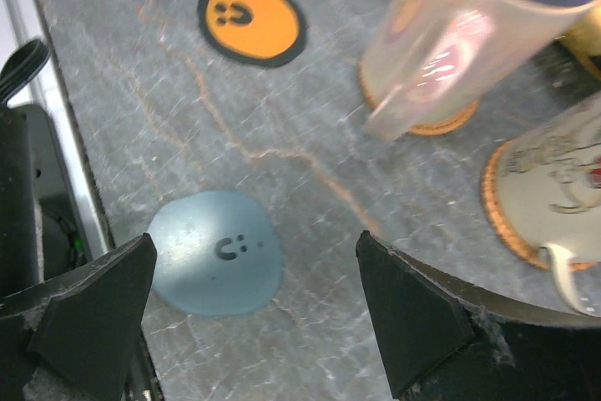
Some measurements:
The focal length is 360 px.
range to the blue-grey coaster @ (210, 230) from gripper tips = 9.3 cm
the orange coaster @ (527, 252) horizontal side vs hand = right
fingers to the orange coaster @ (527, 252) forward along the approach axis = 5.0 cm
